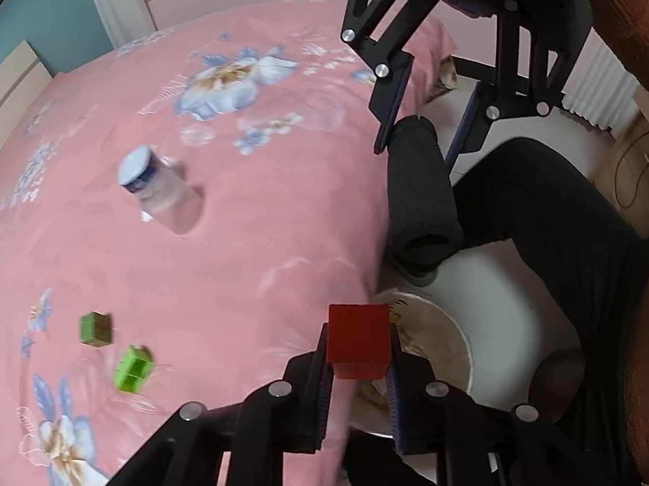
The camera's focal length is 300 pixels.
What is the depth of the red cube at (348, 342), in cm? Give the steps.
Real size ≈ 2.0 cm
Endpoints: (326, 342), (390, 342)
Size in the image = 390 - 326 = 64 px
Depth = focal length * real size / size in the image = 300 * 2.0 / 64 = 9.4 cm
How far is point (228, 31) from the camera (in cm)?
45.7
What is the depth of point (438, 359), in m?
0.594
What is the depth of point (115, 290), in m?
0.237
